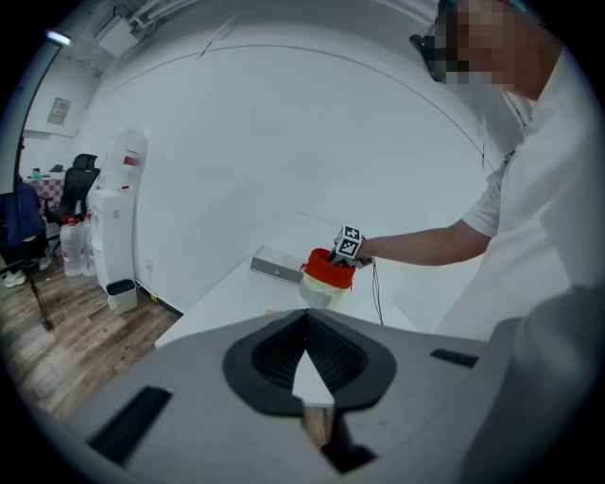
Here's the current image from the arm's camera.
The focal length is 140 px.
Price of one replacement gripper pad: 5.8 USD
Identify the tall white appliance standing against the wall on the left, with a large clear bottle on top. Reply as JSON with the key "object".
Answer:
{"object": "water dispenser"}
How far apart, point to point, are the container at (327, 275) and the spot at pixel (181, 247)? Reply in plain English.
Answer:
I get 91.1 cm.
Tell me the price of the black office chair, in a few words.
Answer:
Can't tell from the photo.
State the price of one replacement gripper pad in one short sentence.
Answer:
One replacement gripper pad costs 5.8 USD.
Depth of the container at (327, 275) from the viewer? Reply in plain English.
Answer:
That's 46.0 cm.
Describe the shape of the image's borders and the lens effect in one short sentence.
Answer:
The image has a wide fisheye look, with curved lines and dark corners.
